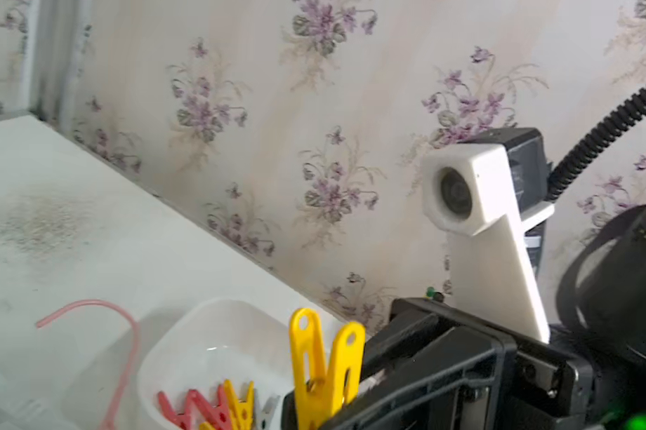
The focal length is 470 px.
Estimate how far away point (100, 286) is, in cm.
50.0
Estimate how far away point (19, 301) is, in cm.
44.4
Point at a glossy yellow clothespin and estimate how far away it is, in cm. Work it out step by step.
Pixel: (326, 384)
Edge pixels: (294, 387), (358, 387)
Size in pixels = 358 − 294 = 64 px
Physical size ≈ 2.2 cm
Distance = focal length × physical size / size in pixels = 470 × 2.2 / 64 = 16.2 cm
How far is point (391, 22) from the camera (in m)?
0.57
